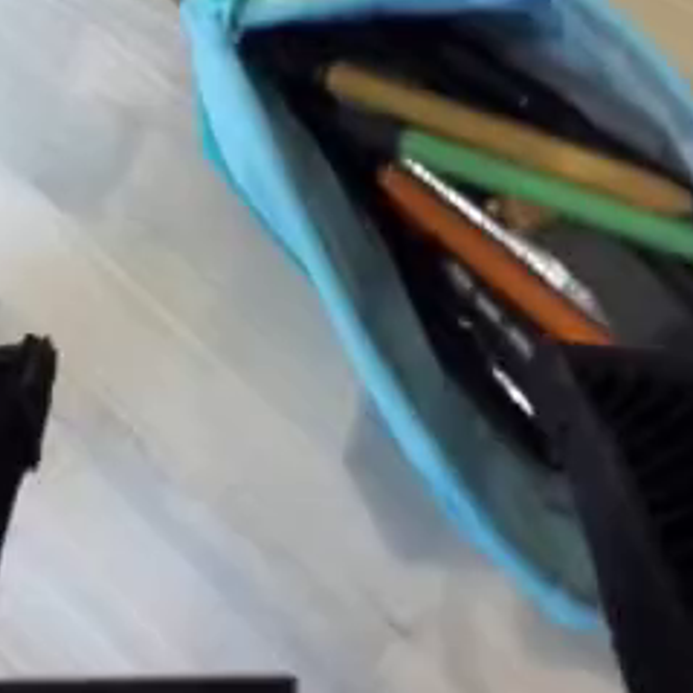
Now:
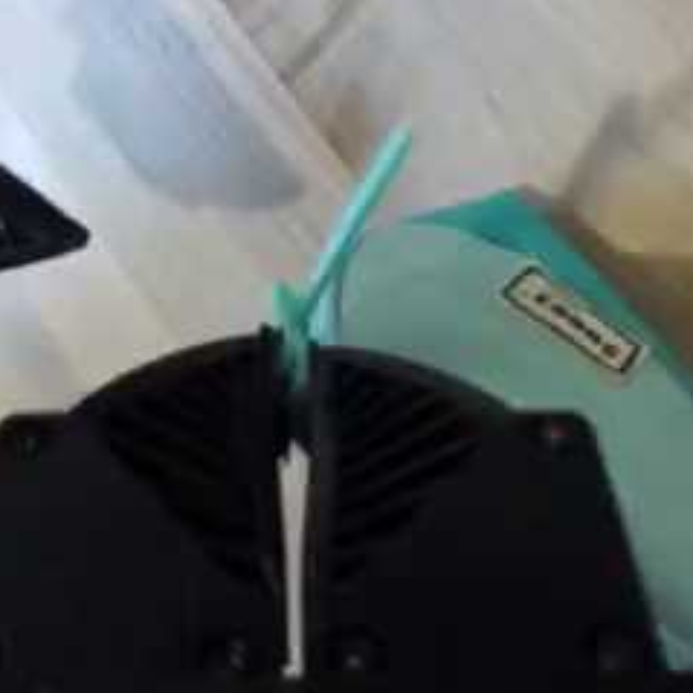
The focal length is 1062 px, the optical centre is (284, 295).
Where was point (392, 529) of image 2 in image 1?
on the gripper
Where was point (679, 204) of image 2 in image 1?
out of view
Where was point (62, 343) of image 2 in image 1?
out of view
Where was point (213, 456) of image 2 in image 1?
on the gripper
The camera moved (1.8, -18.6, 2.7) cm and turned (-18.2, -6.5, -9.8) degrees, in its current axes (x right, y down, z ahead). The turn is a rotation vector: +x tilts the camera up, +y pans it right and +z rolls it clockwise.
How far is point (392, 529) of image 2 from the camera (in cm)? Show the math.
Match in image 1: it moves with the camera, so can't triangulate
Estimated depth: about 13.3 cm
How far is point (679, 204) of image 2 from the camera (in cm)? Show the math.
Match in image 1: out of view, so can't triangulate
Estimated depth: about 27.3 cm
